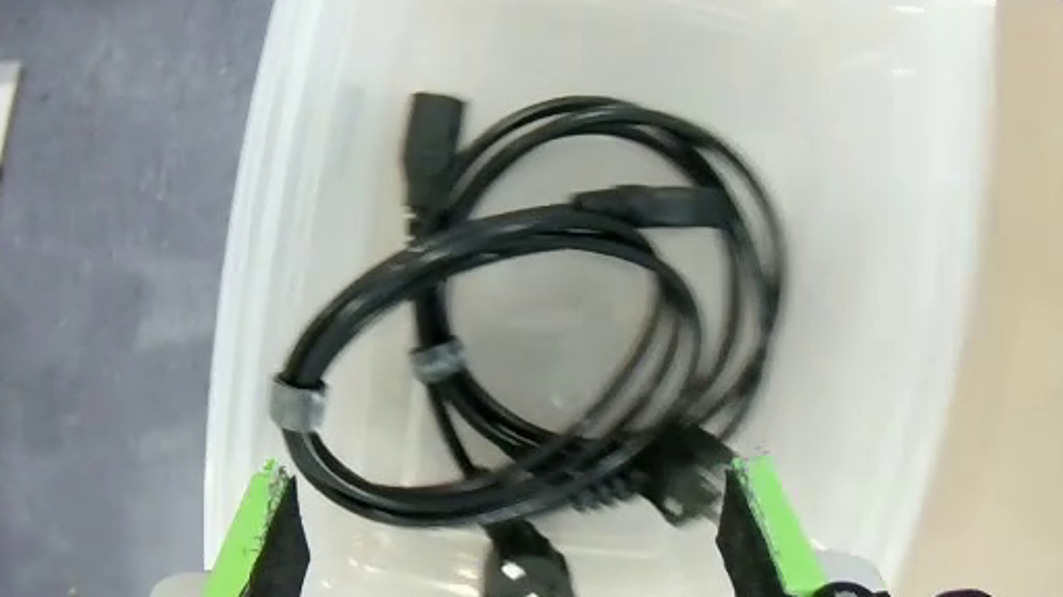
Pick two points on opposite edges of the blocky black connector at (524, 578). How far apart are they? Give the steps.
Physical span: about 3.3 cm
Opposite edges: (483, 578), (568, 578)
Span in pixels = 568 - 483 = 85 px
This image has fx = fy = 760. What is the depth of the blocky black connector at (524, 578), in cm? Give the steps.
Distance from the camera = focal length * physical span / span in pixels = 760 * 3.3 / 85 = 29.5 cm
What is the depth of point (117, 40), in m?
1.178
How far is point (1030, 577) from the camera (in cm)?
33.2
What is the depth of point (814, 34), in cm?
30.0
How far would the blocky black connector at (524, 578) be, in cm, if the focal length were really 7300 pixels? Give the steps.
Distance from the camera = focal length * physical span / span in pixels = 7300 * 3.3 / 85 = 283.4 cm
